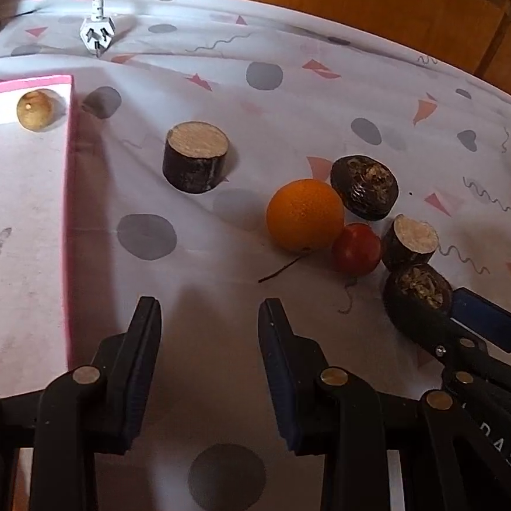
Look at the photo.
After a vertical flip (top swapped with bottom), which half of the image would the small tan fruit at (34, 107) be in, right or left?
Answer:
left
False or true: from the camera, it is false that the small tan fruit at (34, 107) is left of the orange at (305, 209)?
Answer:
false
